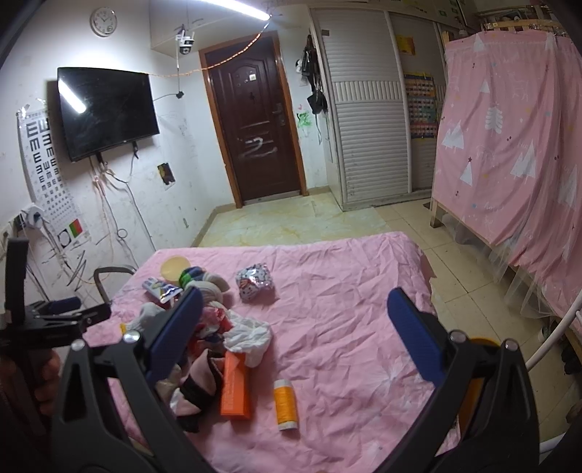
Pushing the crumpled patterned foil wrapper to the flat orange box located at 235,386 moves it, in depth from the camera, closer
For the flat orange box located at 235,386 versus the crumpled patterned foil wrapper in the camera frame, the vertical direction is down.
